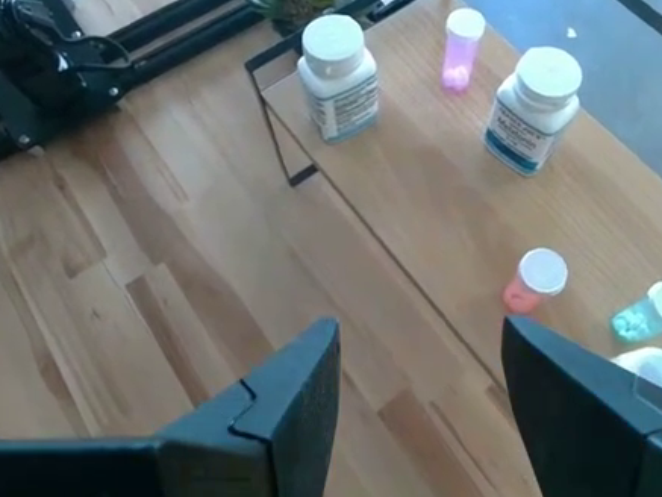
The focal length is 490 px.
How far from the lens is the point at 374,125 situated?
38.4cm

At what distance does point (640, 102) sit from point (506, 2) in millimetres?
608

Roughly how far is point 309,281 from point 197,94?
0.903 ft

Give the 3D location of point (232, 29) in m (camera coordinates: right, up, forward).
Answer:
(-0.120, 0.272, 0.627)

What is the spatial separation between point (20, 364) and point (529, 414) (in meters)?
0.531

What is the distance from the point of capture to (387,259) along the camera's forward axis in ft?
1.637

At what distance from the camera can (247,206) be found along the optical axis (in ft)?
1.765

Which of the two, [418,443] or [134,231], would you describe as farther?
[134,231]

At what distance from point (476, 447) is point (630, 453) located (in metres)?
0.404

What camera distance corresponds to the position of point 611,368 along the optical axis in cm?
7.4

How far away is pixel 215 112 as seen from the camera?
0.590m

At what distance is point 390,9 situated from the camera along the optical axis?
18.63 inches

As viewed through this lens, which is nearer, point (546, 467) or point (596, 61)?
point (546, 467)

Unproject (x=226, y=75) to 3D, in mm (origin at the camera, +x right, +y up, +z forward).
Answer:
(-124, 209, 611)

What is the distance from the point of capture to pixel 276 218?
529 millimetres

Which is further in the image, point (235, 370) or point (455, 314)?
point (235, 370)

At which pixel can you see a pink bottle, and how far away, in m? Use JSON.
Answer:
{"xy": [464, 47], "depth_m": 0.346}

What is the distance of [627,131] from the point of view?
4.909 feet

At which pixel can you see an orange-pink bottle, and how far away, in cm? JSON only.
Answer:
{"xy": [537, 282], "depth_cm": 26.4}
